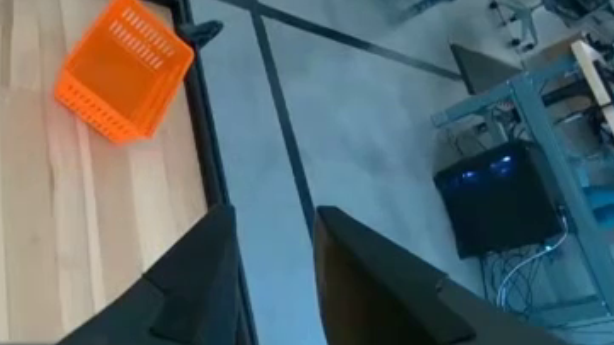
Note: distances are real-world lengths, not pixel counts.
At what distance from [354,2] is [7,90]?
2627mm

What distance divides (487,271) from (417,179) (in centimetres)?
58.5

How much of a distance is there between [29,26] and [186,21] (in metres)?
0.21

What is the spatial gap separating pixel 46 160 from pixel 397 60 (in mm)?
2715

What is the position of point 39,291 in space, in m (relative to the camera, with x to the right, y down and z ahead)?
(-0.234, 0.105, 0.453)

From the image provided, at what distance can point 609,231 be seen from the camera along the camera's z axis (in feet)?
9.38

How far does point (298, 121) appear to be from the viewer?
7.088ft

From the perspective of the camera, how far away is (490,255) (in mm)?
2884

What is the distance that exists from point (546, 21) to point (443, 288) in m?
4.70

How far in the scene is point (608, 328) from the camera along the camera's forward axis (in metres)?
3.05

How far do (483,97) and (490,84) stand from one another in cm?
85.8

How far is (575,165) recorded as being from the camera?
2.91 m

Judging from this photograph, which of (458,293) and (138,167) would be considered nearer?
(458,293)

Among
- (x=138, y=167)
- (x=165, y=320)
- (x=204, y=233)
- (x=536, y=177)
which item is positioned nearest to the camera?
(x=165, y=320)

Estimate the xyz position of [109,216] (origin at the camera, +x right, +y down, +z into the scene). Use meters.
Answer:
(-0.200, 0.045, 0.532)

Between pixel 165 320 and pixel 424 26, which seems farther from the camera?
pixel 424 26

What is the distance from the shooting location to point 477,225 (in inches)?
107.37

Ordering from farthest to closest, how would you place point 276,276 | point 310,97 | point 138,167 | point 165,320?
1. point 310,97
2. point 276,276
3. point 138,167
4. point 165,320

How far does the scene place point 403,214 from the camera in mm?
2504

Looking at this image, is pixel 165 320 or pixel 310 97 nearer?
pixel 165 320

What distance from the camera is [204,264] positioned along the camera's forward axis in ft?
0.27

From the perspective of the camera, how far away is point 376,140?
8.409 feet

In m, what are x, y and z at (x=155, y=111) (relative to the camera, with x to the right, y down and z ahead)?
(-0.161, -0.065, 0.562)
